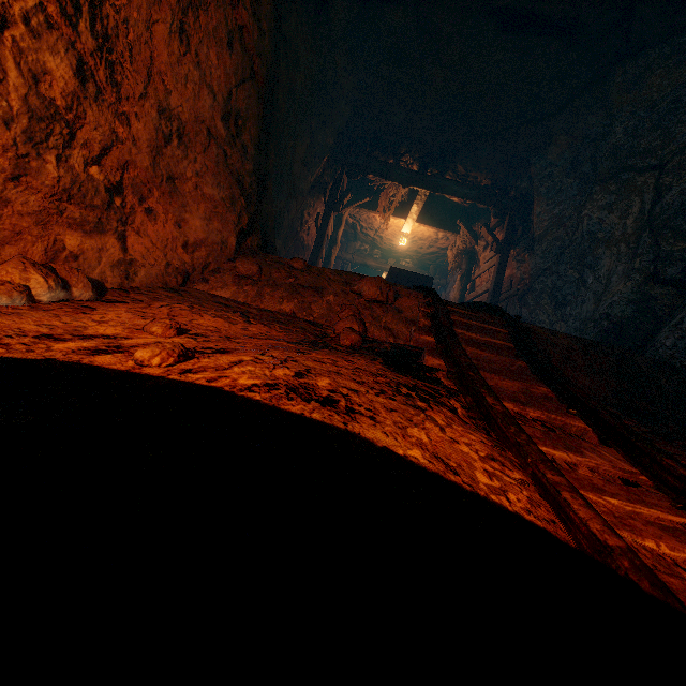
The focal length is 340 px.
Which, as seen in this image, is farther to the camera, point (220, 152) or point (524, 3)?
point (524, 3)

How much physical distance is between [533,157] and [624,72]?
6.81ft

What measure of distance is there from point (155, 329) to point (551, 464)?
1.69 m

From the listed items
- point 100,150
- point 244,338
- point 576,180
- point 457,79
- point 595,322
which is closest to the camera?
point 244,338

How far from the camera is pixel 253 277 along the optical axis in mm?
2980

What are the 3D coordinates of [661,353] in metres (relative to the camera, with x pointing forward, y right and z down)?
(3.40, 3.16, 0.10)

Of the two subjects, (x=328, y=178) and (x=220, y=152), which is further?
(x=328, y=178)

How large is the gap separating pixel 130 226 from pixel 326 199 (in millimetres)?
6163

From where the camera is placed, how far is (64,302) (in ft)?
6.08

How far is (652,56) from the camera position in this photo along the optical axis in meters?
4.82

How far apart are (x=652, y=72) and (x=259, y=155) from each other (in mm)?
5621

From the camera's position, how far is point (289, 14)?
4.10 m

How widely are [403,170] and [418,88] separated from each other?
5.16 feet

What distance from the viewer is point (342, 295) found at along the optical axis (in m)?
3.07

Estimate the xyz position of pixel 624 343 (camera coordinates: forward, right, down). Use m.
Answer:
(3.89, 3.19, 0.01)

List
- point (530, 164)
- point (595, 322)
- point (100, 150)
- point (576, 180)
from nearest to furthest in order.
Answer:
point (100, 150) → point (595, 322) → point (576, 180) → point (530, 164)

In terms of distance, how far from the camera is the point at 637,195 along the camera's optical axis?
4797 millimetres

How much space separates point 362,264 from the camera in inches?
555

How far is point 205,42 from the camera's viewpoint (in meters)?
2.55

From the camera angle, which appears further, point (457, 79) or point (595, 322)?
point (457, 79)

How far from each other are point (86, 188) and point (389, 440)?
7.63 ft

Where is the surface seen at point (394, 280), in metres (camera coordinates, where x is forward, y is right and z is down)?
(7.85, 1.19, -1.44)

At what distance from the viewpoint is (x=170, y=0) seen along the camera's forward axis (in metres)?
2.21
